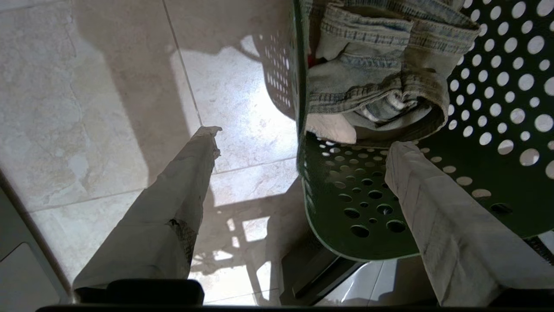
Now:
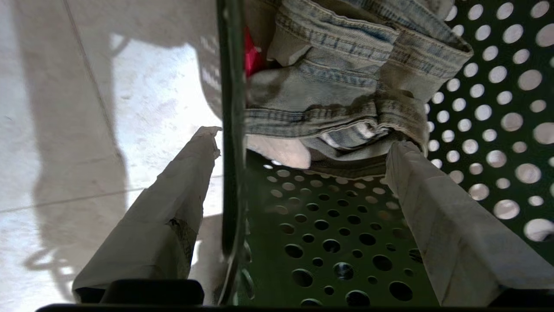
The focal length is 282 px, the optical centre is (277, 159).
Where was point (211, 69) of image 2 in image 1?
[273, 73]
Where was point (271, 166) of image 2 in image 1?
[324, 146]
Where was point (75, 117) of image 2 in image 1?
[178, 118]
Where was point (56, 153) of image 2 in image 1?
[166, 145]
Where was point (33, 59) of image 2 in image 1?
[154, 79]
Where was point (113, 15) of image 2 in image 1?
[204, 41]
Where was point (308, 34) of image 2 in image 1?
[343, 34]
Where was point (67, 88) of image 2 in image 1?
[174, 97]
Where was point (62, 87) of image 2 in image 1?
[171, 96]
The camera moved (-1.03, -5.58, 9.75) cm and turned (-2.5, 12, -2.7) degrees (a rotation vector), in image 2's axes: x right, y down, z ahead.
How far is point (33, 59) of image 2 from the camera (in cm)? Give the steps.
Match in image 1: (154, 79)
Lens distortion: small
With the camera's turn undone = (154, 79) rotated by (2.5, -12, 2.7) degrees = (78, 46)
Disparity in x = 78 - 33 = 45 px
Pixels from centre = 78 - 277 = -199 px
Depth = (focal length × move right - pixels from centre × move ahead) / disparity = (282 × (-1.03) - (-199) × 9.75) / 45 = (-290.46 - (-1940.25)) / 45 = 1649.79 / 45 = 36.7 cm
